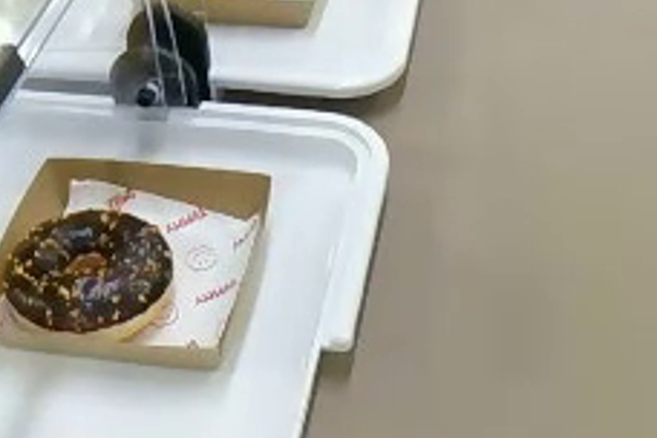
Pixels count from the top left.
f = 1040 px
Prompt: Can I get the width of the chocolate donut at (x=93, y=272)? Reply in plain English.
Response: The physical width of the chocolate donut at (x=93, y=272) comes out to 9.1cm.

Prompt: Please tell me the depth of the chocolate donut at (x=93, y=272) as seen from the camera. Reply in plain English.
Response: The camera's distance to the chocolate donut at (x=93, y=272) comes out to 55.0cm.

